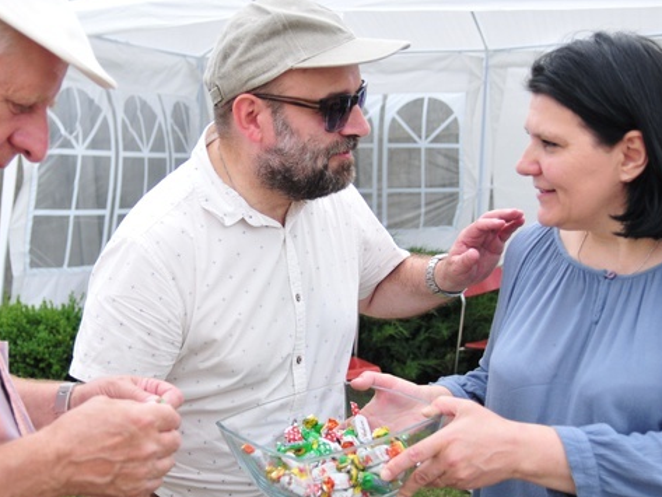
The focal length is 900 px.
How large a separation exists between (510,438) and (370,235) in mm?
1084

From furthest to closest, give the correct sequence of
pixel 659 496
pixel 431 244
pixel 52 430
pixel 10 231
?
pixel 431 244, pixel 10 231, pixel 659 496, pixel 52 430

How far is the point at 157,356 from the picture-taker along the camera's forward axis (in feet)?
6.89

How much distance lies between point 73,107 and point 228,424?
504 cm

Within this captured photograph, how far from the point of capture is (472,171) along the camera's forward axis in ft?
27.9

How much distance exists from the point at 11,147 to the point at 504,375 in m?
1.21

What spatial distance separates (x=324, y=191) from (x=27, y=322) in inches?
164

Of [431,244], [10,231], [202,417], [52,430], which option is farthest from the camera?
[431,244]

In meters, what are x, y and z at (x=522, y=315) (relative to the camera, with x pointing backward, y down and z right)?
(-2.19, 0.16, 0.46)

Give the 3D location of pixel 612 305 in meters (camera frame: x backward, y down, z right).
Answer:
(-2.01, 0.13, 0.61)

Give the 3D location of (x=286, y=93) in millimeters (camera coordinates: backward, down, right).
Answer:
(-2310, -396, -115)

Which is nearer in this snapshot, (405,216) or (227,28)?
(227,28)

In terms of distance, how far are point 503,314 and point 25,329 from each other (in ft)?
14.1

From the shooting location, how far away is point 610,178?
2.00m

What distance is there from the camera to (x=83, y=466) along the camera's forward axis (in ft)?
4.48

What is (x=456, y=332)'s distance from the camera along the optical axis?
6752 millimetres

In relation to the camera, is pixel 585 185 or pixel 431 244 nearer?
pixel 585 185

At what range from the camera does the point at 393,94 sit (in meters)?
8.31

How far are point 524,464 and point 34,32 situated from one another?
47.0 inches

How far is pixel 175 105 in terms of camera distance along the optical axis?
7.65m

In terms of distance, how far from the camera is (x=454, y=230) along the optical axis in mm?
8517

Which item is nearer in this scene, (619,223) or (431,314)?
(619,223)

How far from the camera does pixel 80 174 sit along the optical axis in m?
6.77
